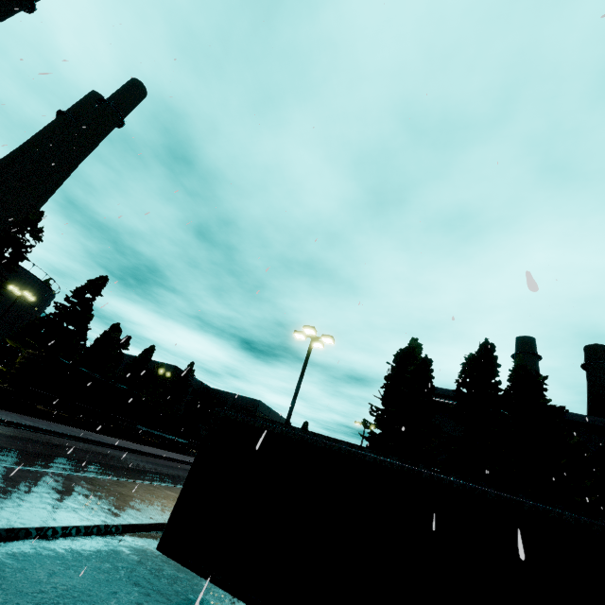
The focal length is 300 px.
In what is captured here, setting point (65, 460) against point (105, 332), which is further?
point (105, 332)

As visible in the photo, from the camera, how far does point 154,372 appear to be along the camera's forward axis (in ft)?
213

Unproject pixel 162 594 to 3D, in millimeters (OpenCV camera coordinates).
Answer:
(-2946, 6120, 6348)

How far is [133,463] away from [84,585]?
1954 cm

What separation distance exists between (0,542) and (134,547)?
2985 mm

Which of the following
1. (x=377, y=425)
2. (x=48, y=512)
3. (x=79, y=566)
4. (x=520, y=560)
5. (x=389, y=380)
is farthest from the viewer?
(x=389, y=380)

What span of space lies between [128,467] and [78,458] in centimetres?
360

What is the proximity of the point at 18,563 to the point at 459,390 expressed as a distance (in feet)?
66.6

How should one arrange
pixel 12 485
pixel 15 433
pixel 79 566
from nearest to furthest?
pixel 79 566
pixel 12 485
pixel 15 433

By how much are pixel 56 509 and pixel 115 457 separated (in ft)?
55.0

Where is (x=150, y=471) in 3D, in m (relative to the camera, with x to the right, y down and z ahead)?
(-10.80, 12.01, 21.53)

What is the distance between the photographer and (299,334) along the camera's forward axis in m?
18.0

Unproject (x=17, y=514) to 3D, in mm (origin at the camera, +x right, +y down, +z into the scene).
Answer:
(-6731, 5012, 7145)

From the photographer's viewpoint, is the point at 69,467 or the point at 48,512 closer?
the point at 48,512

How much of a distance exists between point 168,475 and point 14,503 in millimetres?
17100

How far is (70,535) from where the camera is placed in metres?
7.57

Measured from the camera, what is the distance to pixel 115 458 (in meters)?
21.9

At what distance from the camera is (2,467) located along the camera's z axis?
1011 centimetres

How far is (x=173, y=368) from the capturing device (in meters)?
71.9

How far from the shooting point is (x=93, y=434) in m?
28.7

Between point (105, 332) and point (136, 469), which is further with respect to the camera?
point (105, 332)

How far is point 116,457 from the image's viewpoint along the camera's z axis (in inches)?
883

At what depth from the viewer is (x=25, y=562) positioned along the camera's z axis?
5758 mm
